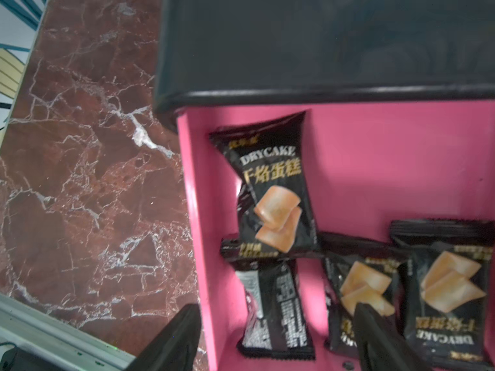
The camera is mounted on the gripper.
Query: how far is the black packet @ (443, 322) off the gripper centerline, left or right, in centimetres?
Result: 9.4 centimetres right
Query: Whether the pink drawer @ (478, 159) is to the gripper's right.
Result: yes
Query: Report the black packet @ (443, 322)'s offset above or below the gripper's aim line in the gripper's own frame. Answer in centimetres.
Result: 2.9 centimetres down
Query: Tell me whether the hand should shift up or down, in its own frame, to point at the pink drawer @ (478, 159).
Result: up
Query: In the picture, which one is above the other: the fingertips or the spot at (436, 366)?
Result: the fingertips
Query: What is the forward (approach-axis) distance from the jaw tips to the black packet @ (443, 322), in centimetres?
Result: 1.7 centimetres
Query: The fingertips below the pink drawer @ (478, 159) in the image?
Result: yes
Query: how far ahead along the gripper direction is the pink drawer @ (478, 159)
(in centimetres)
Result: 5.0 centimetres
